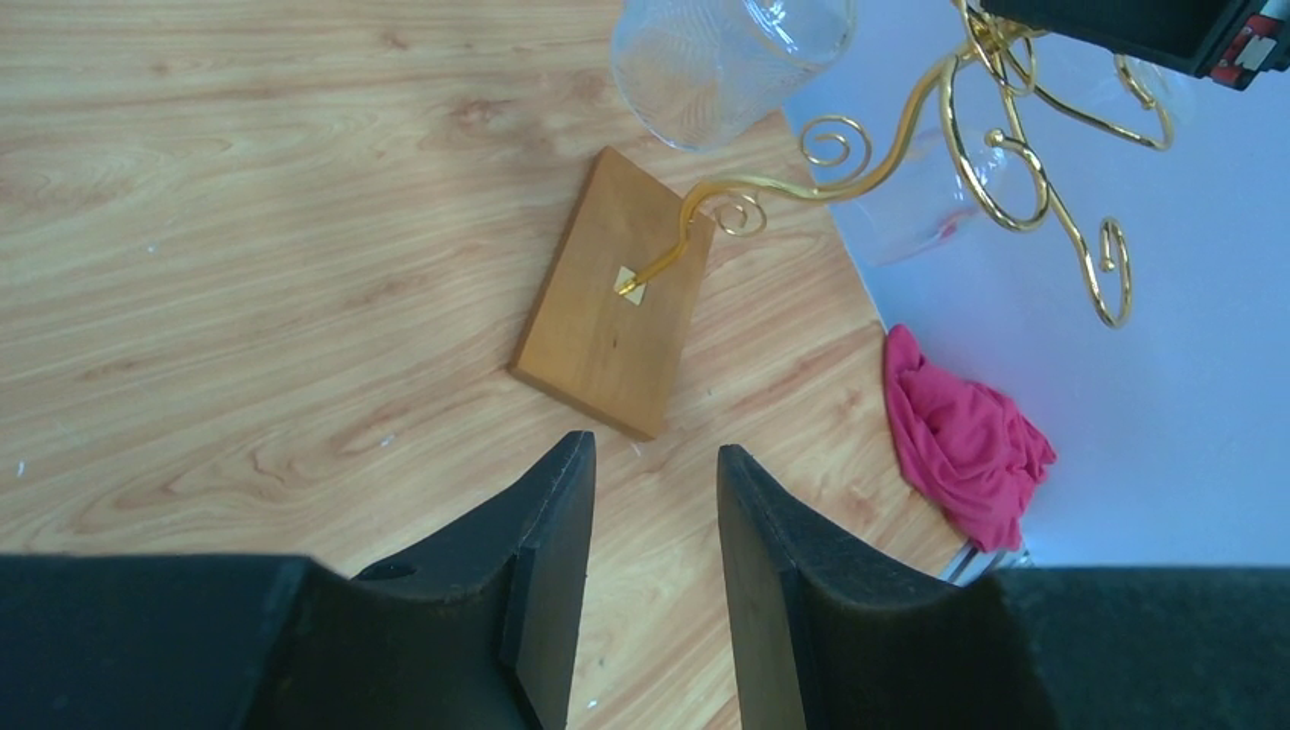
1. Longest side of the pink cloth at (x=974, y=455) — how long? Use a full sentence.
Taking its longest dimension, the pink cloth at (x=974, y=455) measures about 0.215 meters.
